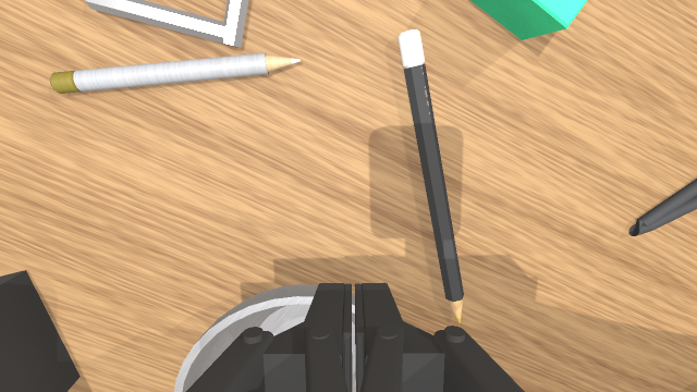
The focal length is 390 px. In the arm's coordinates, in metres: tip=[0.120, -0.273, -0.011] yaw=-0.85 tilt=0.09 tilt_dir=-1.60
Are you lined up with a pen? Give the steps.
Pen: at (166, 72)
Where the gripper would land: (345, 243)
Gap right in the image ≈ -0.066 m
Gap up in the image ≈ 0.073 m
Image right, in the arm's axes = (cos(yaw), sin(yaw)) = (cos(-0.85), sin(-0.85)) = (0.660, -0.751)
Image up, in the arm's axes = (-sin(yaw), cos(yaw)) = (0.751, 0.660)
Move = gap right × image right + gap up × image up = -0.066 × (0.660, -0.751) + 0.073 × (0.751, 0.660) = (0.011, 0.098) m
New position = tip + move = (0.120, -0.273) + (0.011, 0.098) = (0.131, -0.175) m
Length of the move = √(0.011² + 0.098²) = 0.099 m
Lined up (within 0.02 m)? 0.099 ≥ 0.02, so no
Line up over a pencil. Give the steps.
Pencil: at (431, 166)
Where the gripper would land: (345, 243)
Gap right in the image ≈ 0.036 m
Gap up in the image ≈ 0.036 m
Image right, in the arm's axes = (cos(yaw), sin(yaw)) = (cos(-0.85), sin(-0.85)) = (0.660, -0.751)
Image up, in the arm's axes = (-sin(yaw), cos(yaw)) = (0.751, 0.660)
Move = gap right × image right + gap up × image up = 0.036 × (0.660, -0.751) + 0.036 × (0.751, 0.660) = (0.051, -0.003) m
New position = tip + move = (0.120, -0.273) + (0.051, -0.003) = (0.171, -0.276) m
Length of the move = √(0.051² + (-0.003)²) = 0.051 m
Lined up to begin with (within 0.02 m)? 0.051 ≥ 0.02, so no
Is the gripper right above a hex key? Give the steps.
Hex key: at (182, 19)
Where the gripper would land: (345, 243)
Gap right in the image ≈ -0.059 m
Gap up in the image ≈ 0.092 m
Image right, in the arm's axes = (cos(yaw), sin(yaw)) = (cos(-0.85), sin(-0.85)) = (0.660, -0.751)
Image up, in the arm's axes = (-sin(yaw), cos(yaw)) = (0.751, 0.660)
Move = gap right × image right + gap up × image up = -0.059 × (0.660, -0.751) + 0.092 × (0.751, 0.660) = (0.030, 0.105) m
New position = tip + move = (0.120, -0.273) + (0.030, 0.105) = (0.150, -0.168) m
Length of the move = √(0.030² + 0.105²) = 0.109 m
Lined up (within 0.02 m)? 0.109 ≥ 0.02, so no
